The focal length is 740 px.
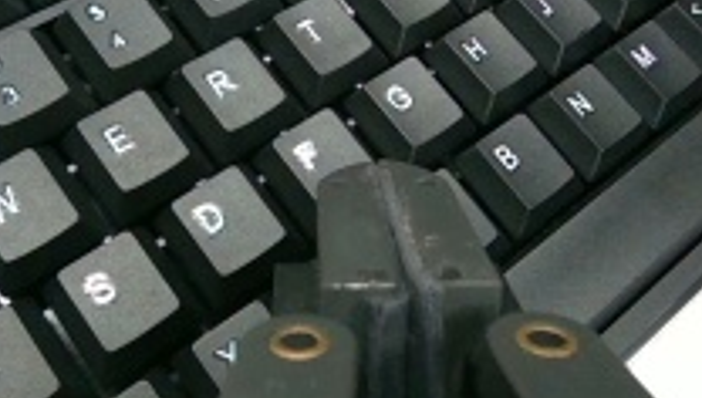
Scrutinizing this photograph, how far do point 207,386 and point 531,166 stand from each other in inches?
2.50

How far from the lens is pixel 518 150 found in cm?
12.5

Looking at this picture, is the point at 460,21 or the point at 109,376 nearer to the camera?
the point at 109,376

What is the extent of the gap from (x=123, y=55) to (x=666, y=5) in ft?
0.355

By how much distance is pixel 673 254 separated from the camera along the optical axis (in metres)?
0.128

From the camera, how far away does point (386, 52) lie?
132 mm

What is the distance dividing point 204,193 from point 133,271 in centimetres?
1.6

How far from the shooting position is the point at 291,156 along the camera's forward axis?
4.54 inches

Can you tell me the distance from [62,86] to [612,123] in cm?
9.3

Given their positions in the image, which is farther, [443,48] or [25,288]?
[443,48]

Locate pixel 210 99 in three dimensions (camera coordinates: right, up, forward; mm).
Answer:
(-22, 16, 116)

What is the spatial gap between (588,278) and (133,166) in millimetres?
74

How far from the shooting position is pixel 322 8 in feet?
0.415

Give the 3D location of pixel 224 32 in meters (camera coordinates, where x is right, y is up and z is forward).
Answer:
(-0.022, 0.029, 0.123)

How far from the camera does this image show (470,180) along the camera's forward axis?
12.2cm

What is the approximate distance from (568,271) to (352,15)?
58 mm

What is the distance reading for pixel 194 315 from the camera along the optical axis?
106 mm

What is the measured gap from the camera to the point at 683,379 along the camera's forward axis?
5.40 inches

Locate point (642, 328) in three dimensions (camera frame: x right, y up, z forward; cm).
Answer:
(4.8, -2.1, 12.3)

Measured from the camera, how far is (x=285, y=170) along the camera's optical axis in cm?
11.5
